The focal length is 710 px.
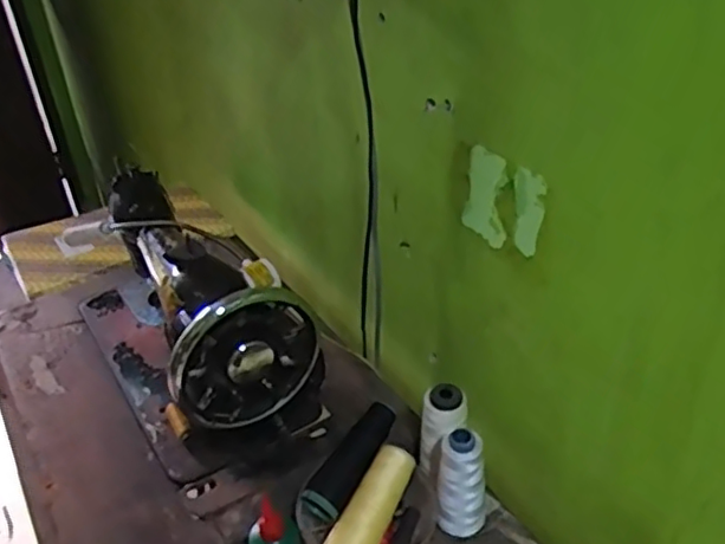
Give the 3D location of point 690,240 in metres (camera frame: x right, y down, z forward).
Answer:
(0.207, -0.020, 0.450)

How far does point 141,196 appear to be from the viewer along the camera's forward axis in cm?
81.0

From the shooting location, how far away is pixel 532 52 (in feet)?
1.667

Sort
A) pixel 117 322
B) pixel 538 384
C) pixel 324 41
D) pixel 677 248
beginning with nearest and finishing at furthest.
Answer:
pixel 677 248
pixel 538 384
pixel 324 41
pixel 117 322

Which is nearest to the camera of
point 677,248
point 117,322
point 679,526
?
point 677,248

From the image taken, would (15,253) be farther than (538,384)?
Yes

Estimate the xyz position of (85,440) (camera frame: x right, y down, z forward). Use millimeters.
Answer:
(-296, 180, 754)

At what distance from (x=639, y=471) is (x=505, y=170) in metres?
0.264

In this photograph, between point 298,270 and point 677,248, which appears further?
point 298,270

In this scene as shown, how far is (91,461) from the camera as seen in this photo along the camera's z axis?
726mm

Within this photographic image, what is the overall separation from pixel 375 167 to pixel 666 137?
0.317 metres

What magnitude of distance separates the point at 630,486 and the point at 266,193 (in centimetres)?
64.8

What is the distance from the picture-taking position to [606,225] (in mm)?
504

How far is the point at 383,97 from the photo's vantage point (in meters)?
0.687

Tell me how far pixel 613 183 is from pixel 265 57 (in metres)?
0.525

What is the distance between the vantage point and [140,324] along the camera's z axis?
2.941 ft

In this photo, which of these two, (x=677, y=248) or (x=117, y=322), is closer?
(x=677, y=248)

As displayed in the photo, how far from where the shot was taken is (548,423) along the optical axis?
0.654 metres

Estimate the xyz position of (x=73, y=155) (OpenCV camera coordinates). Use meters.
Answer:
(-0.923, -0.373, 2.256)

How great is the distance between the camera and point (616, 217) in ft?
1.616

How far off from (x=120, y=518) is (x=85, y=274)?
1.419 ft

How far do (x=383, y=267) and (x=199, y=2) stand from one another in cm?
69.5

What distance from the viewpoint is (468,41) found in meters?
0.562
